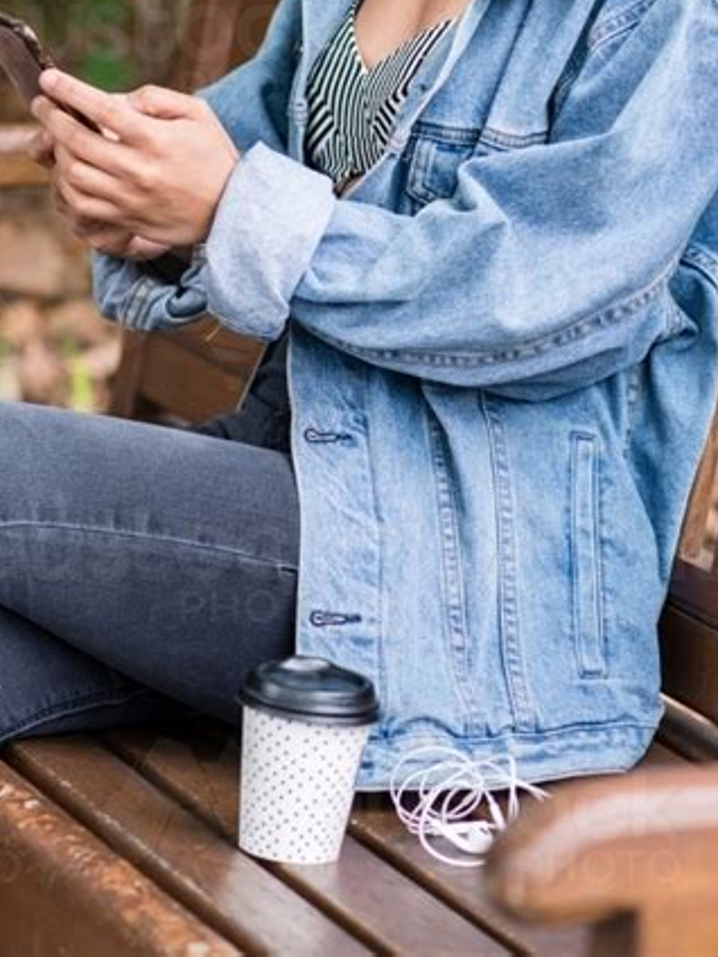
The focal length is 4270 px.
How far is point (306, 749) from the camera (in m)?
3.334
